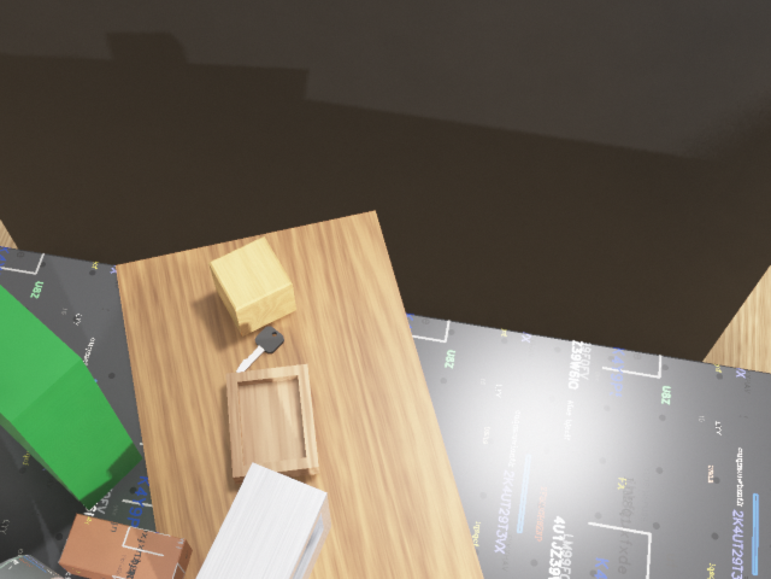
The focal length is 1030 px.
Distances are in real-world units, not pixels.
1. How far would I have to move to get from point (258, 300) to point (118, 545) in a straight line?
19.7 centimeters
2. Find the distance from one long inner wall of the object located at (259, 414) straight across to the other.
4.5 centimeters
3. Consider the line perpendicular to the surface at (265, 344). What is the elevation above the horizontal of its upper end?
87 deg
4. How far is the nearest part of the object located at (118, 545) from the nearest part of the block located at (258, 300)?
16.5 centimeters
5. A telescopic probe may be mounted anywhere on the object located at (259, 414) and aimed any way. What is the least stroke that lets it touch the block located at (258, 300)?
3.5 centimeters
